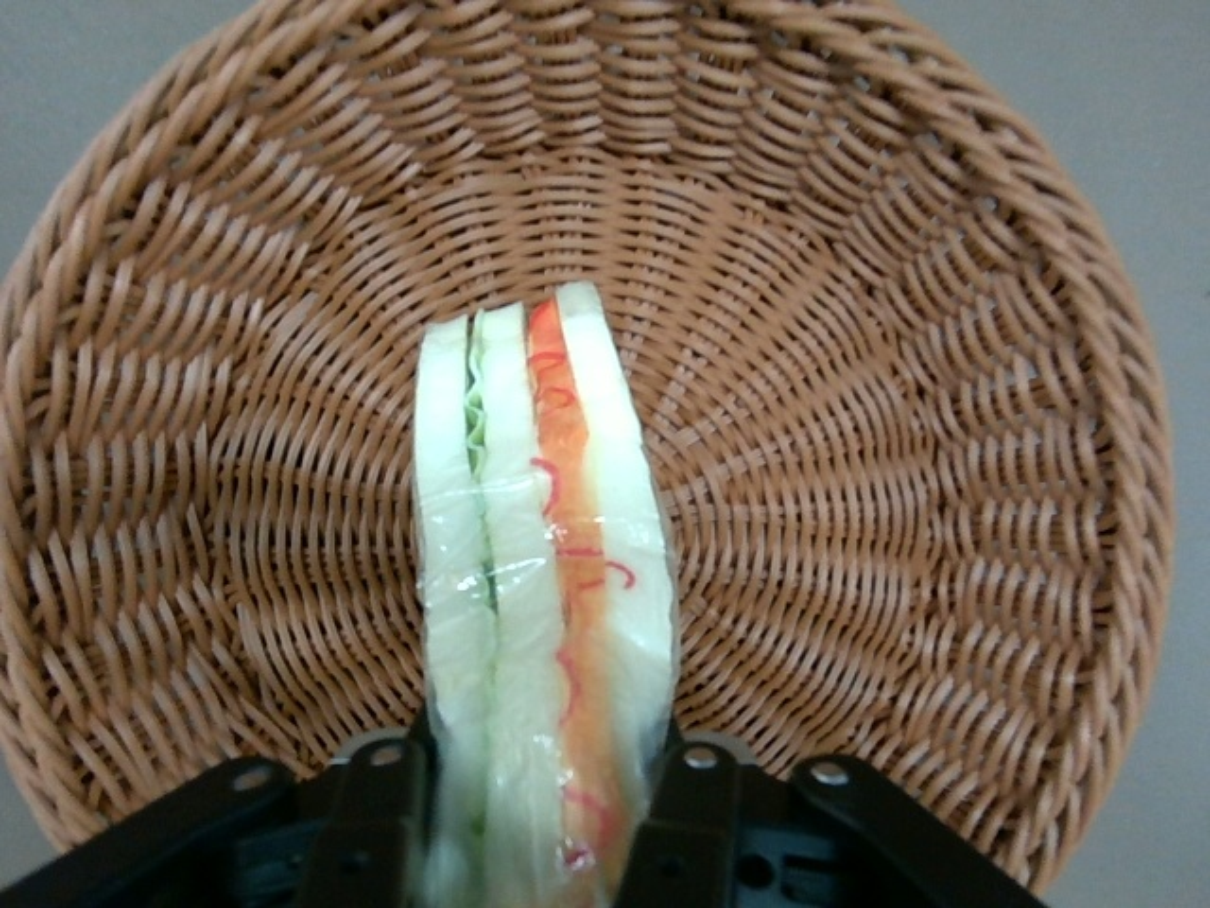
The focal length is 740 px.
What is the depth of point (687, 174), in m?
0.213
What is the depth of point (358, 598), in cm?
21.7
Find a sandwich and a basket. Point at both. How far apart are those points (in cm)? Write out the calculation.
Sandwich: pixel (549, 549), depth ~ 14.3 cm
Basket: pixel (908, 379), depth ~ 22.1 cm
Offset in the image plane ~ 11.0 cm
Depth offset = 22.1 - 14.3 = 7.8 cm
Distance = sqrt(offset in the image plane**2 + depth offset**2) = sqrt(11.0**2 + 7.8**2) = 13.5 cm
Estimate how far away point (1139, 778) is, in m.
0.249
